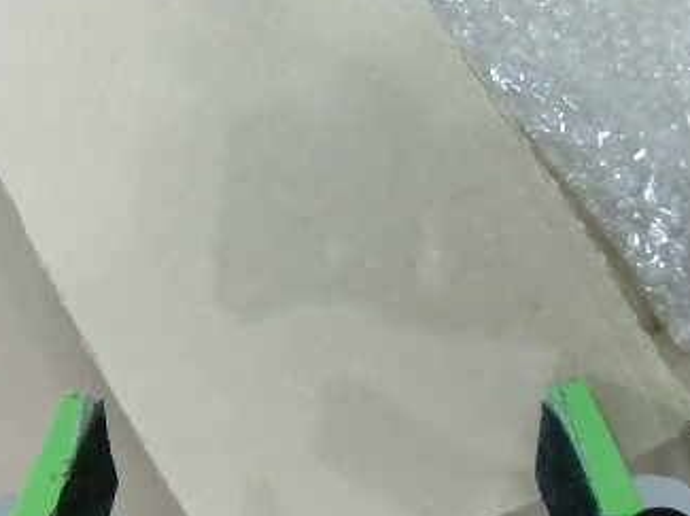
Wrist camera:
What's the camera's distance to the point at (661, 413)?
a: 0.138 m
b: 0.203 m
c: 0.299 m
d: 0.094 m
a: 0.138 m
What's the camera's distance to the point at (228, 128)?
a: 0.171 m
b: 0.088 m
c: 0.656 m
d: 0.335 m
a: 0.171 m
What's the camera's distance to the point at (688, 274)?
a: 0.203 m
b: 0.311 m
a: 0.203 m
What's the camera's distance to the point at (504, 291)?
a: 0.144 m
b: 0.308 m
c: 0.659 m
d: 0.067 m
a: 0.144 m
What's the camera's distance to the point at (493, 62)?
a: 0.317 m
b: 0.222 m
b: 0.222 m
